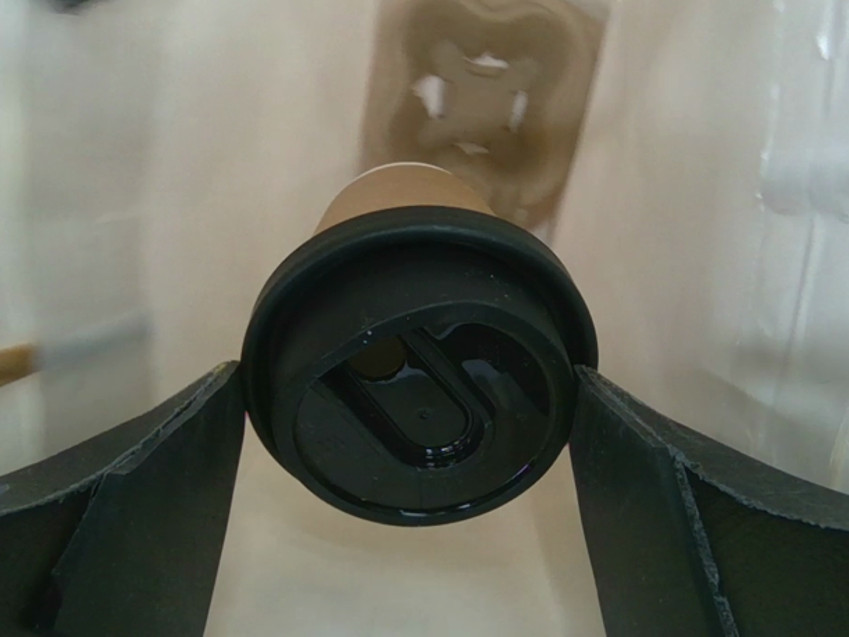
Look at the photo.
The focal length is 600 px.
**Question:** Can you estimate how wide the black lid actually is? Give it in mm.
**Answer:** Around 74 millimetres, I'd say.

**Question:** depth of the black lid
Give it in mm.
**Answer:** The black lid sits about 122 millimetres away.

